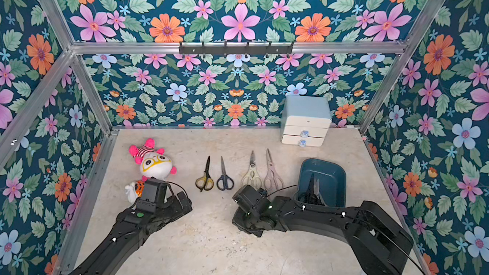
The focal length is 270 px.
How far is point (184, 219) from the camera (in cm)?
94.9
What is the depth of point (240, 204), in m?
0.736
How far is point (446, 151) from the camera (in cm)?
81.7
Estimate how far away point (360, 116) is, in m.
1.226
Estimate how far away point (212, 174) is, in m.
1.065
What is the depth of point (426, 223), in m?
0.900
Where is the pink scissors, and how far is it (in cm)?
(272, 181), 105.0 cm
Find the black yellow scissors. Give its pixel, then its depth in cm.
(205, 182), 103.6 cm
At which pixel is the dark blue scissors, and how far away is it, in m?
(224, 181), 1.048 m
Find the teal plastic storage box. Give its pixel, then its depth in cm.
(319, 180), 104.2 cm
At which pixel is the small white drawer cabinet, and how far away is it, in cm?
(305, 119), 106.0 cm
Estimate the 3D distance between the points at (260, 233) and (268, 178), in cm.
28.2
